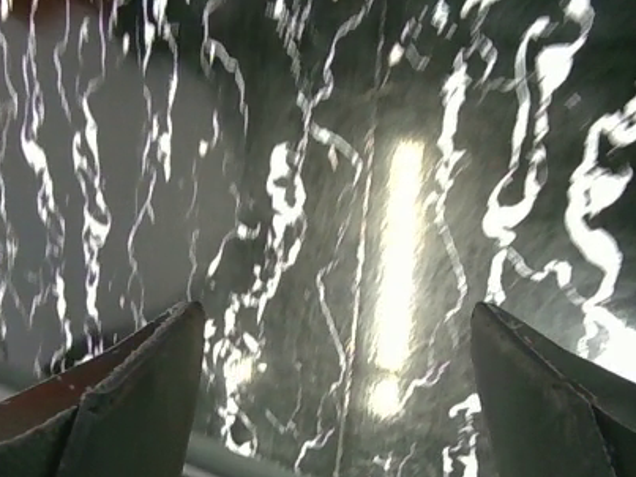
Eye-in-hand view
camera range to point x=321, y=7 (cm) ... 33
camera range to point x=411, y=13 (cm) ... 31
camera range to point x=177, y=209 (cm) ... 40
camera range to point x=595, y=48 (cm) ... 27
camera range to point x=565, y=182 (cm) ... 29
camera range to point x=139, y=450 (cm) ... 10
